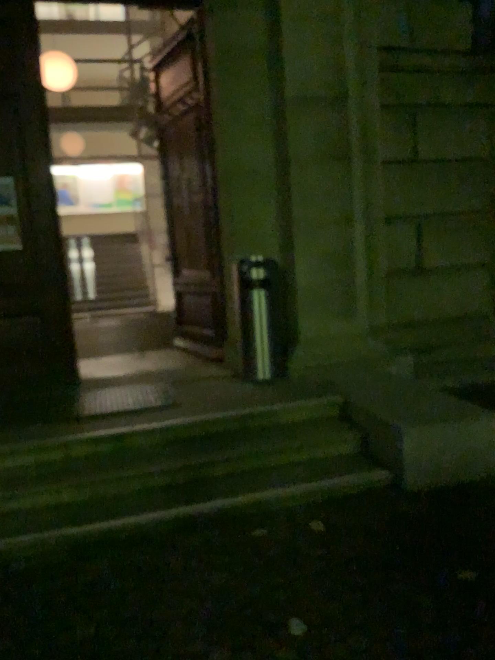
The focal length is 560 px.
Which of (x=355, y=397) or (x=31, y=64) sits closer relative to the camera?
(x=355, y=397)

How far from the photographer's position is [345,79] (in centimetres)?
468

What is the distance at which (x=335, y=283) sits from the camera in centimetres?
488

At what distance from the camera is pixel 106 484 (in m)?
3.37

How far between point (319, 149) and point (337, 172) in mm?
254

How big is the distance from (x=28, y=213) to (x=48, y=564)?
308 cm

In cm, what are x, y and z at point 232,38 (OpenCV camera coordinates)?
(-12, -238, 470)

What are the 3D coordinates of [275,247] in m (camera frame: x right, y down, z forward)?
(0.26, -0.67, 4.99)

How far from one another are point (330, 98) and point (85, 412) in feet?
10.5

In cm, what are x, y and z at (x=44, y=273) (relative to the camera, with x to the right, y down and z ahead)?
(-181, -44, 500)

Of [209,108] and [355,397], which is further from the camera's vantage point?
[209,108]

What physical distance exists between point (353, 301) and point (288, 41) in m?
2.22

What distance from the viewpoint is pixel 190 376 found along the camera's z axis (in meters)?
4.73

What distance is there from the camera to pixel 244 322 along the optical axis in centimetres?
461

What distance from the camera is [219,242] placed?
4930mm

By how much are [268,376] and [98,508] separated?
1846 mm

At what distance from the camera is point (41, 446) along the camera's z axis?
357 centimetres

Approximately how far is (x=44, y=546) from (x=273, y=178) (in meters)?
3.41

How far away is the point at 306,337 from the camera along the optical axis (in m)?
4.83

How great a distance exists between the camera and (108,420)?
390 centimetres
